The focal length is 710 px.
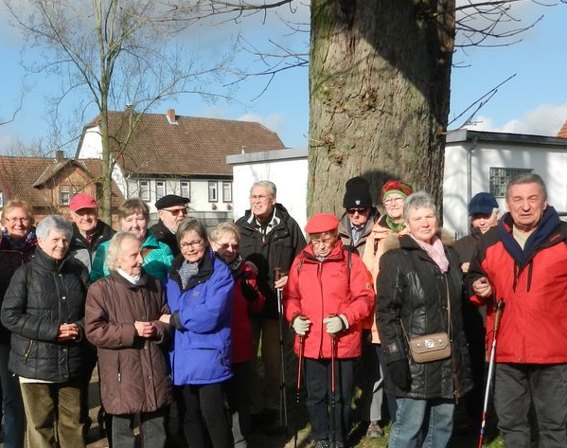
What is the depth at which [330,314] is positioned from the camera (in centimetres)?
489

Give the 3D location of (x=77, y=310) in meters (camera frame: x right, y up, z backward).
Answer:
(-1.37, -0.57, -4.64)

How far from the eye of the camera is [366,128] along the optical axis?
593 cm

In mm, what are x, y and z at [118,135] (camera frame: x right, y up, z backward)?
(-4826, 2578, -20739)

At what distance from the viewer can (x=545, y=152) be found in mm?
20036

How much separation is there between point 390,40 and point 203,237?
2.37 metres

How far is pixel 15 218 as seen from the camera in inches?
211

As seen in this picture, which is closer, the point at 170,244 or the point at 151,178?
the point at 170,244

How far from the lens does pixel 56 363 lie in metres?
4.55

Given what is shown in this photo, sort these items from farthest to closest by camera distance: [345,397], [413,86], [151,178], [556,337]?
[151,178]
[413,86]
[345,397]
[556,337]

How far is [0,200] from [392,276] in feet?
185

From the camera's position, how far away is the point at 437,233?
184 inches

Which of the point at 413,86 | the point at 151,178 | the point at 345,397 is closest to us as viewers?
the point at 345,397

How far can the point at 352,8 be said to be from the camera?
5.85 m

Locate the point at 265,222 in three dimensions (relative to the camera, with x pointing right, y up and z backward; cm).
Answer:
(-15, 1, -574)

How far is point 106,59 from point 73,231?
16.0 m

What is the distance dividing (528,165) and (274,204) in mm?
15407

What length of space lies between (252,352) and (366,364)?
94cm

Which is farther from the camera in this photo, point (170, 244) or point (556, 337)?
point (170, 244)

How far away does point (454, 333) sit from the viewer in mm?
4298

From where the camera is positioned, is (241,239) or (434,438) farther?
(241,239)

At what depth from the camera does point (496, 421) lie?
5712 mm

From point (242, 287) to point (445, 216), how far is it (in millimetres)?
14113
